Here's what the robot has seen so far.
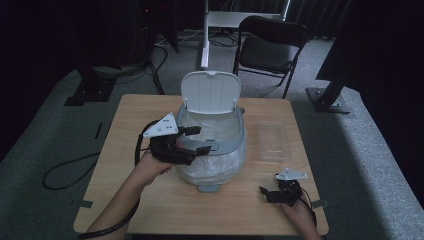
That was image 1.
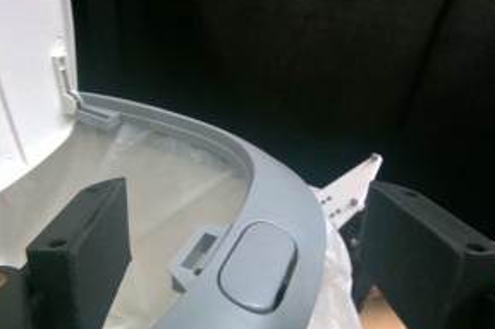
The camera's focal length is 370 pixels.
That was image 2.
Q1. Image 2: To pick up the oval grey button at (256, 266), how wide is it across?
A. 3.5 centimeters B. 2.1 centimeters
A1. B

